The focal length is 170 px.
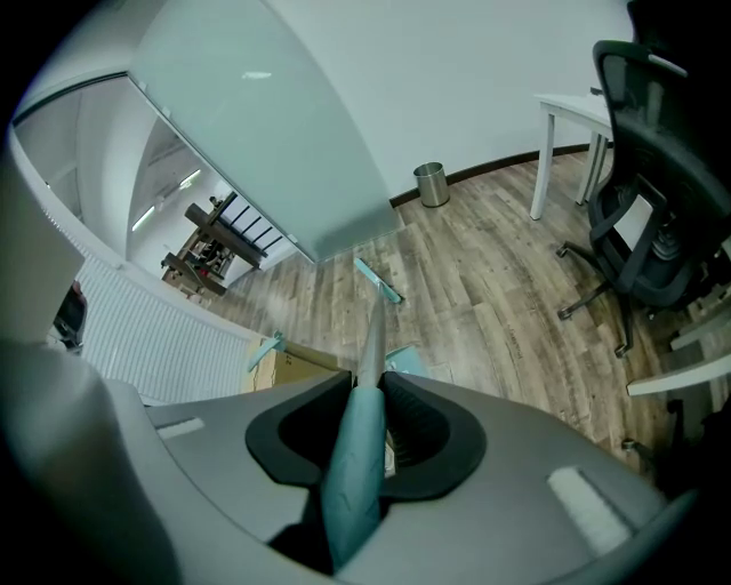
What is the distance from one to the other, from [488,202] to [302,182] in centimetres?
134.1

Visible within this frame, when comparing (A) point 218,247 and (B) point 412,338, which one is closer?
(B) point 412,338

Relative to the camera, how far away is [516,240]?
0.832 metres

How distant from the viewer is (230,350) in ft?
2.269

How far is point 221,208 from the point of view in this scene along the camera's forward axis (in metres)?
1.393

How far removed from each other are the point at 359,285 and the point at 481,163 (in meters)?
1.496

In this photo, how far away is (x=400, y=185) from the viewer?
1.342 m

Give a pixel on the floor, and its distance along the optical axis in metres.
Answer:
[492, 285], 0.797 metres

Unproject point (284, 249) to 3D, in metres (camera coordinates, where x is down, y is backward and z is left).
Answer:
(-0.479, -1.963, 1.034)

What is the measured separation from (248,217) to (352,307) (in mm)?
1613

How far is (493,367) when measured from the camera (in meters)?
0.625

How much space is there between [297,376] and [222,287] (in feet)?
10.420

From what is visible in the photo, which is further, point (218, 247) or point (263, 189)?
point (218, 247)

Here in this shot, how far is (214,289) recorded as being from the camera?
2586 millimetres

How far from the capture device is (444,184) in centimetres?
114.8

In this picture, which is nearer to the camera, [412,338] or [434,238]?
[412,338]

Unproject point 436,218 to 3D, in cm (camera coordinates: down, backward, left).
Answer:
(-53.0, -120.4, -51.4)

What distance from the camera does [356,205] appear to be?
116.7 cm
